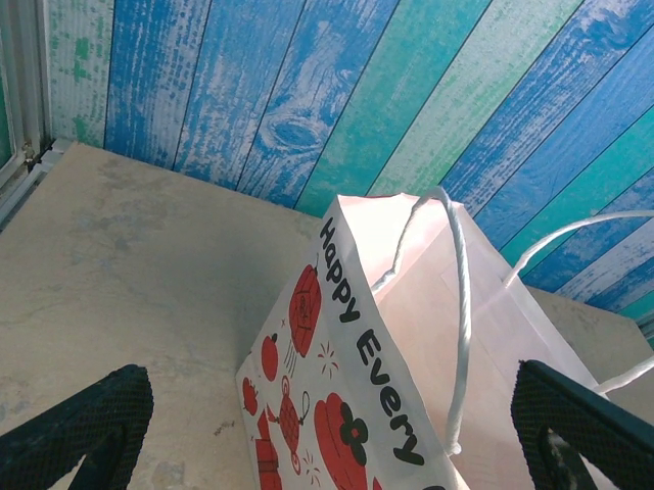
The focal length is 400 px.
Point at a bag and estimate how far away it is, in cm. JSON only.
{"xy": [348, 378], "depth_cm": 20.4}
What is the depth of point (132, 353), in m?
0.383
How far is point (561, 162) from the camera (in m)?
0.599
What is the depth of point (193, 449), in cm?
35.3
